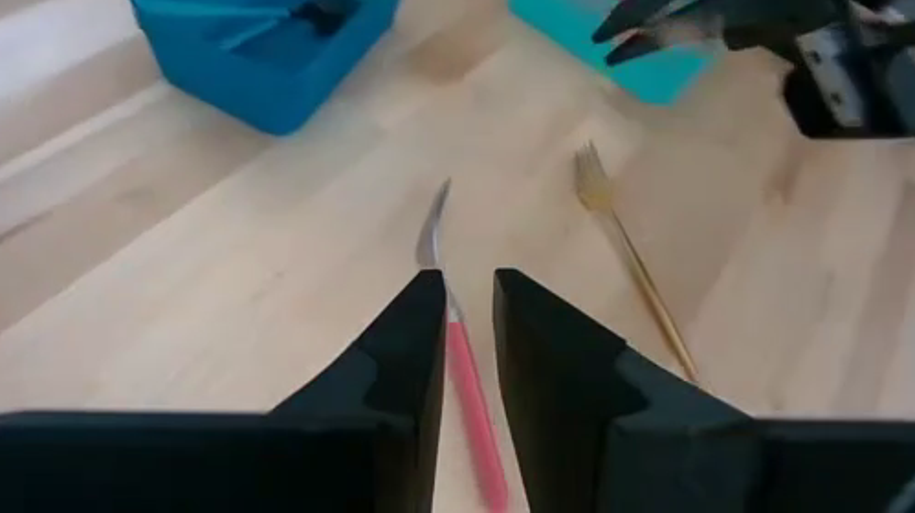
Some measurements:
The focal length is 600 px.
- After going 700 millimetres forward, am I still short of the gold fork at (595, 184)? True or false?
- False.
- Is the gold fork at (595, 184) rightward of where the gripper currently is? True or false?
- True.
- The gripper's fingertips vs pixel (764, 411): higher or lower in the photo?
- Higher.
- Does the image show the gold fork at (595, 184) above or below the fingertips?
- Above.
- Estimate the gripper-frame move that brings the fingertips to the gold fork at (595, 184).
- 118 millimetres right, 83 millimetres down and 296 millimetres forward.
